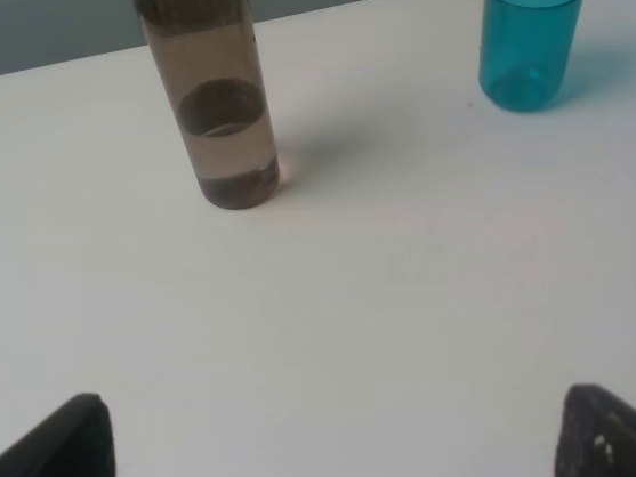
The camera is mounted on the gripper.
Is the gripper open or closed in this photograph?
It is open.
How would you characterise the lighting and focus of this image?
The lighting is soft and adequate, and the objects on the table are reasonably sharp.
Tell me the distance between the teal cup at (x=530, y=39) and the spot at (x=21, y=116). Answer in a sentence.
distance from the teal cup at (x=530, y=39) to the spot at (x=21, y=116) is roughly 405 mm
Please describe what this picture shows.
The picture shows a pale tabletop with a translucent brown vessel and a translucent teal vessel standing near its far side, while two dark gripper fingers appear at the lower corners.
